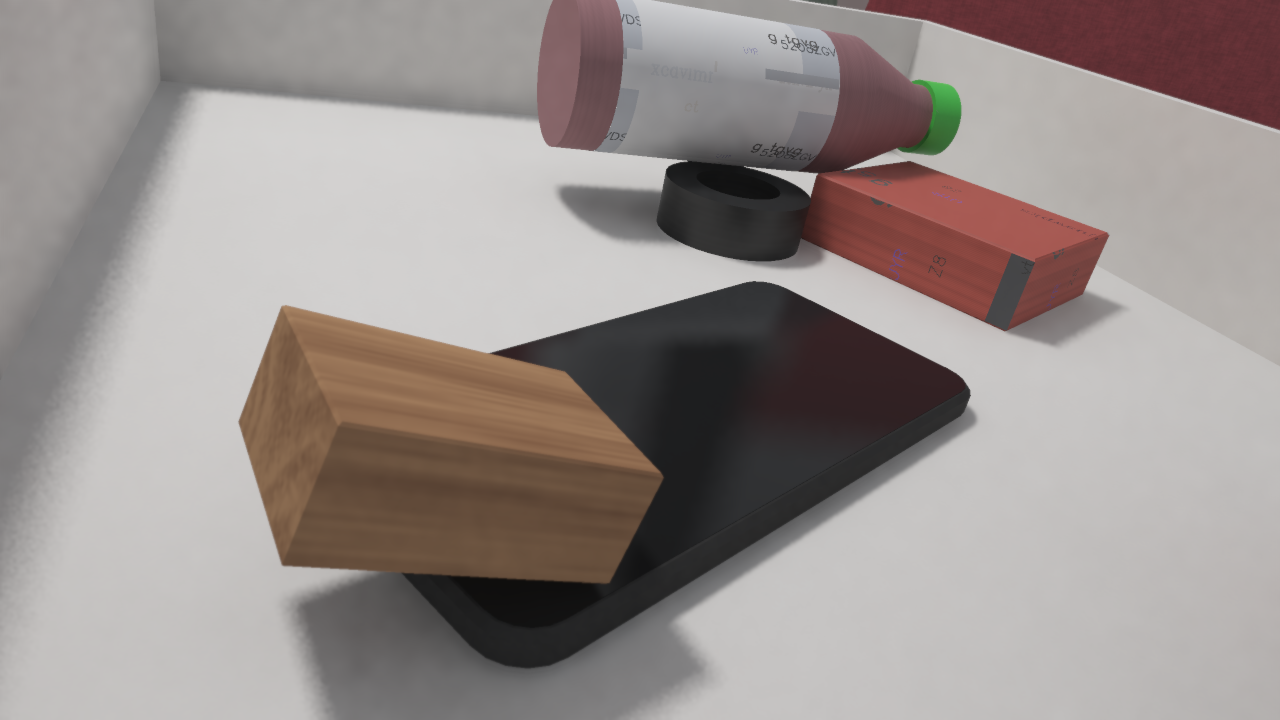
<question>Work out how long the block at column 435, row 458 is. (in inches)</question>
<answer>2.5 inches</answer>
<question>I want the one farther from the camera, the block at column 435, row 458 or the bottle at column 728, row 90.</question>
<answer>the bottle</answer>
